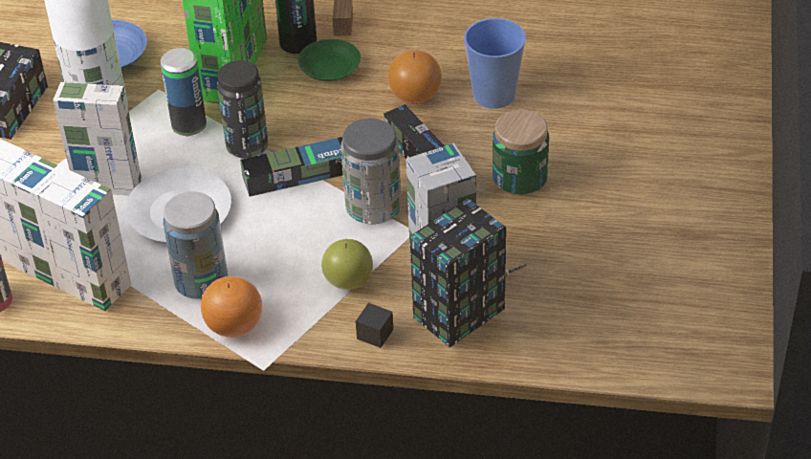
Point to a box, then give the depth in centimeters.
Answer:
[293,166], 245.2 centimeters

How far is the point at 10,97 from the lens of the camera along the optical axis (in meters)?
2.537

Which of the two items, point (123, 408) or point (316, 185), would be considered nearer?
point (316, 185)

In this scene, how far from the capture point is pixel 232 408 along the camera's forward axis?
3.255 meters

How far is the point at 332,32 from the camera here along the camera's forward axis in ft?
8.932

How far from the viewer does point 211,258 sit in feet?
7.463

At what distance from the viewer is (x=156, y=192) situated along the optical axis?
2.464 m

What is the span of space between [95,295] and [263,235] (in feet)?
0.838

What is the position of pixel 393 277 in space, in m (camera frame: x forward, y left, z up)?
(2.344, 0.016, -0.066)

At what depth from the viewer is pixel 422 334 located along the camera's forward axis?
2.271 meters

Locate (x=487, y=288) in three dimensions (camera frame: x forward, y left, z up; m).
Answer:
(2.235, -0.107, -0.077)

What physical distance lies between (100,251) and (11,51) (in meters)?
0.495

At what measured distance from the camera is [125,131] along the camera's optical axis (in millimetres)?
2398

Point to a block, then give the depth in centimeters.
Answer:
(374, 325), 223.6 centimeters

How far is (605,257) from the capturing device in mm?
2359

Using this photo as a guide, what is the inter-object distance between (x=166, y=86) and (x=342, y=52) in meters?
0.315

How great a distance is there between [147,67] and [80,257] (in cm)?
51.1

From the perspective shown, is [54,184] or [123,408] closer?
[54,184]

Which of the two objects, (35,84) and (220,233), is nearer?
(220,233)
